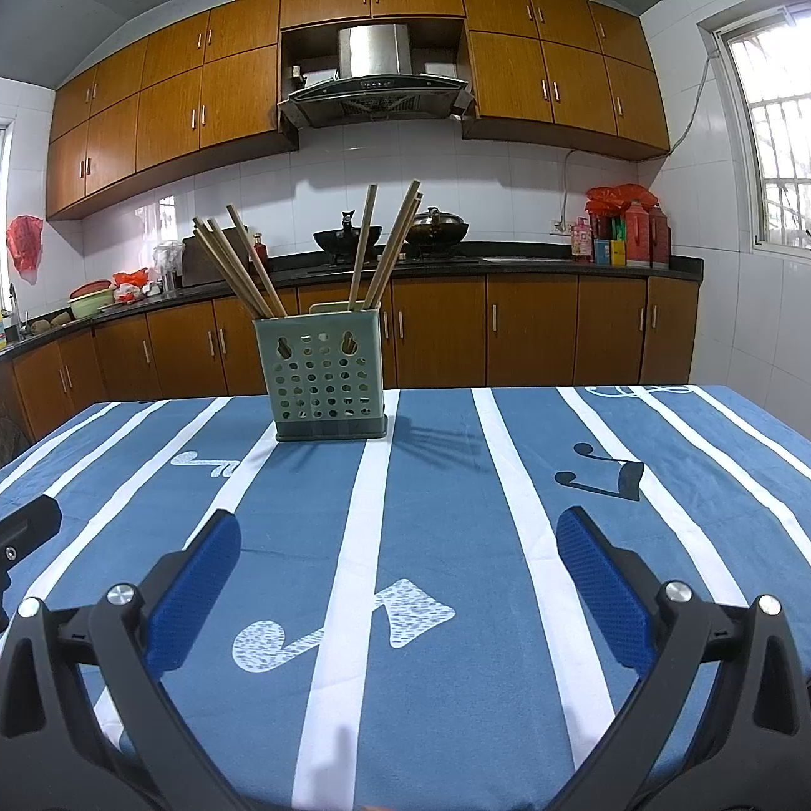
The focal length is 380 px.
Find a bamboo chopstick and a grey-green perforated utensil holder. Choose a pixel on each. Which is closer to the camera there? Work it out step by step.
Bamboo chopstick: pixel (399, 226), depth ≈ 32.6 cm
Grey-green perforated utensil holder: pixel (319, 359), depth ≈ 39.6 cm
Comparison: 32.6 < 39.6
Closer: bamboo chopstick
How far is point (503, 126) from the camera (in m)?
1.476
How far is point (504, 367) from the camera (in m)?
1.615
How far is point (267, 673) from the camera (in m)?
0.169
